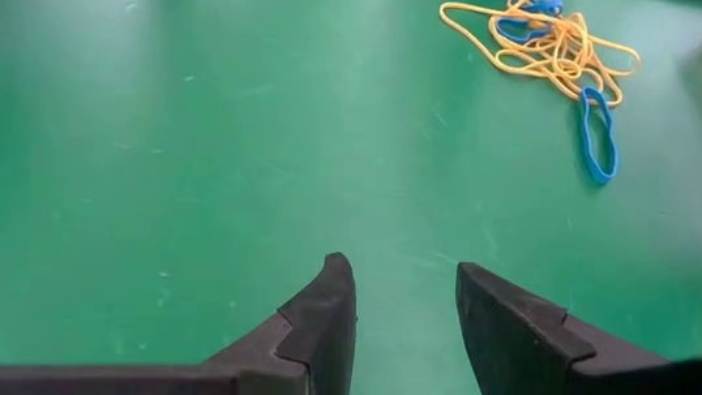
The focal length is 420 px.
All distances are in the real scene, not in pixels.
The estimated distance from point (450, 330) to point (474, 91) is 6.5 inches.
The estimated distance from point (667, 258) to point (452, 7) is 9.3 inches.
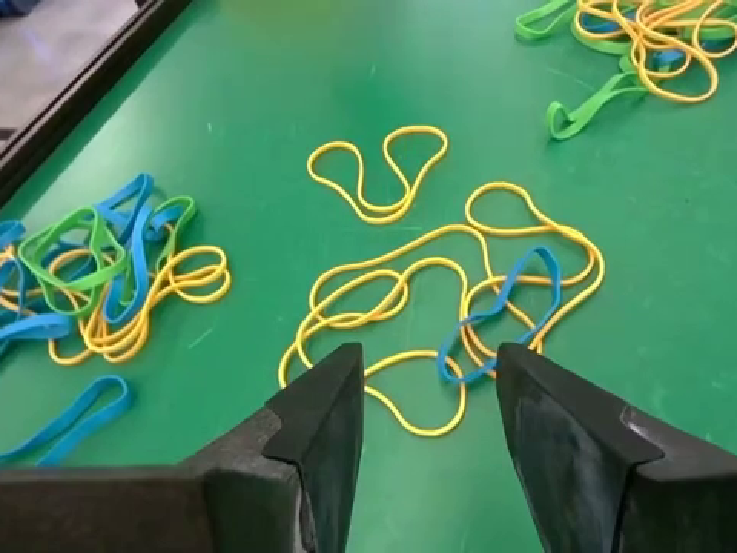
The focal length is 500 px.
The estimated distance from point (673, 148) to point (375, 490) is 9.0 inches.
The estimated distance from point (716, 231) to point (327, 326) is 7.3 inches.
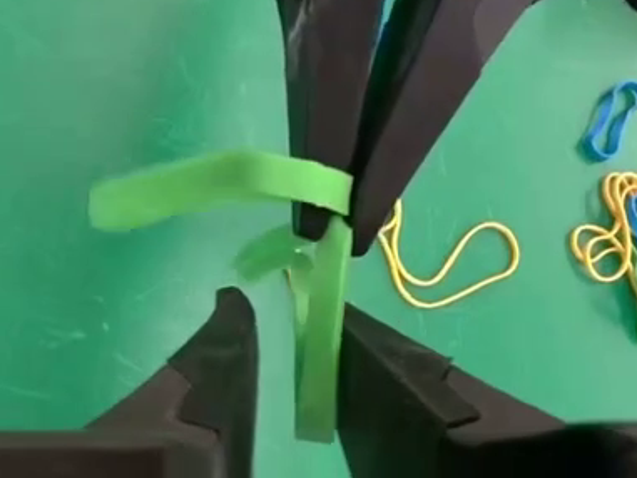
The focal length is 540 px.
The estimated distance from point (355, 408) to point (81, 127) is 7.6 inches.
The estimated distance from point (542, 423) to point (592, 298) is 12.0 inches.
